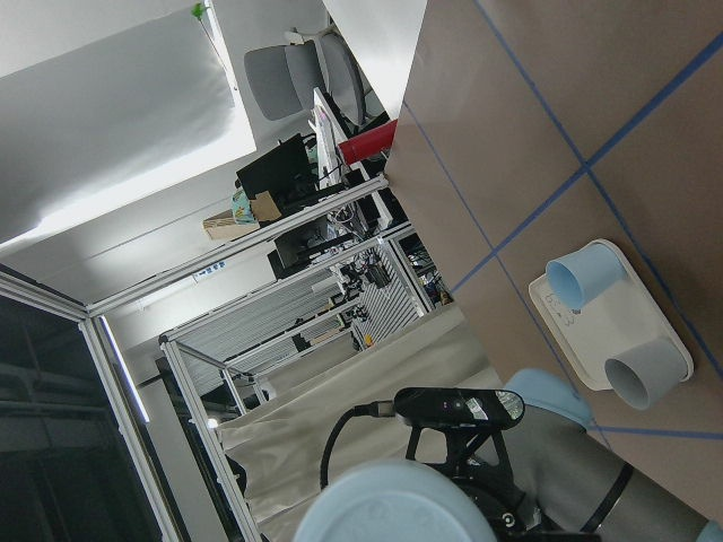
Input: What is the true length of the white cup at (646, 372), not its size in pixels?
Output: roughly 9.6 centimetres
